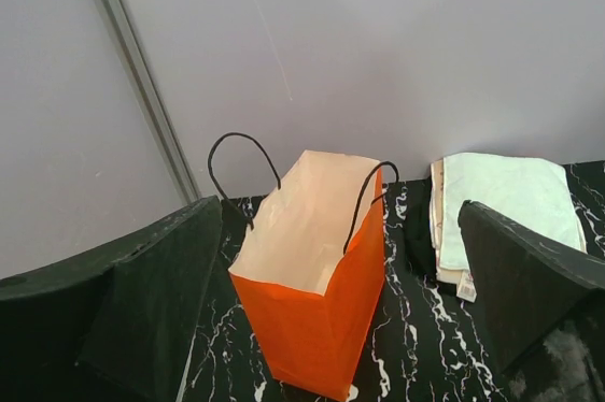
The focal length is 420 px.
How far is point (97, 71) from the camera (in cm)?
57.9
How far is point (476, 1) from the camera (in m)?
0.665
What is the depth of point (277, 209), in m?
0.545
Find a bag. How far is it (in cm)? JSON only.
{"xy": [307, 275], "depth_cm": 67.7}
